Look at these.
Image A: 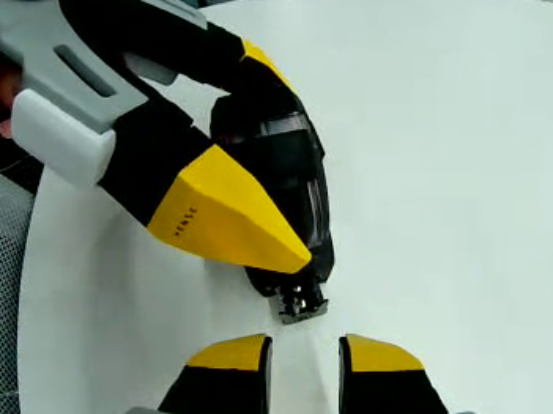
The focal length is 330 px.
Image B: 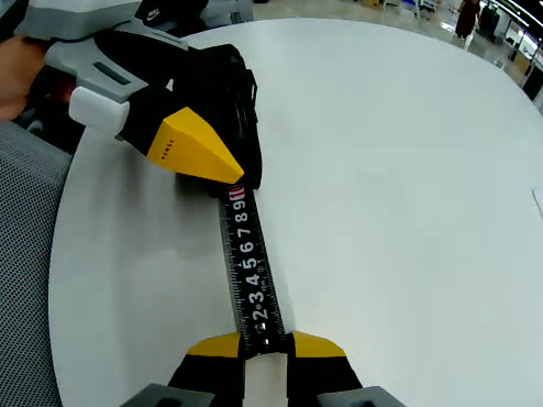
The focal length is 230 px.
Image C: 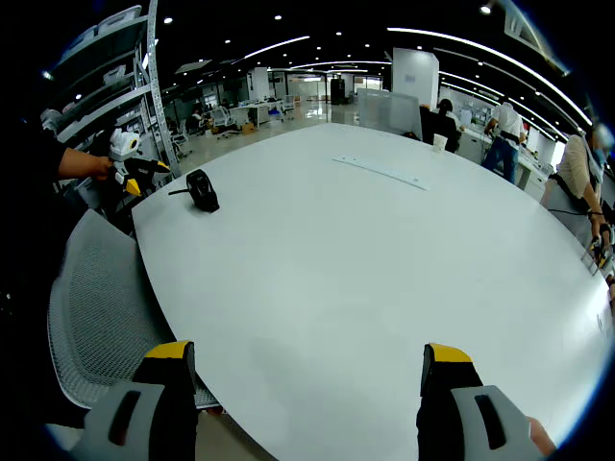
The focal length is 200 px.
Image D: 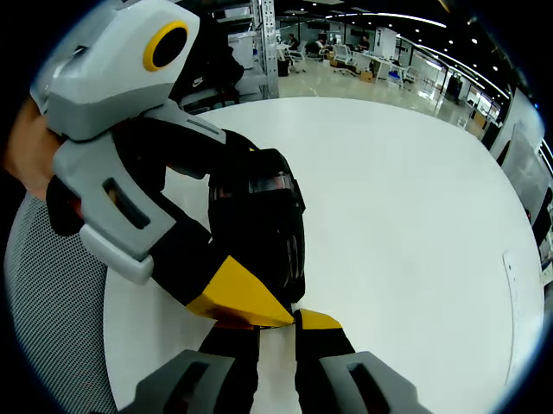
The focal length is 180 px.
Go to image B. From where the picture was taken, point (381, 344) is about 11 centimetres away.
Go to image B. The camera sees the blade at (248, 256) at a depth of 12 centimetres.
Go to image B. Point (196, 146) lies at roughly 11 centimetres from the camera.
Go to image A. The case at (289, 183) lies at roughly 13 centimetres from the camera.
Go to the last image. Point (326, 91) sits 226 centimetres from the camera.
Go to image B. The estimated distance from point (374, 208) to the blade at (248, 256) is 10 centimetres.
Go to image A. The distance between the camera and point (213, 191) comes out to 9 centimetres.
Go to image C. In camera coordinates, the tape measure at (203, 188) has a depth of 40 centimetres.
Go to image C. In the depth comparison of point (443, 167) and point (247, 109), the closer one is point (443, 167).
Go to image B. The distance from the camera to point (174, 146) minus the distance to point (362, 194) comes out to -5 centimetres.
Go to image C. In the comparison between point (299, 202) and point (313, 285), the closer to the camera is point (313, 285).
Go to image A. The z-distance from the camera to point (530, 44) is 29 centimetres.
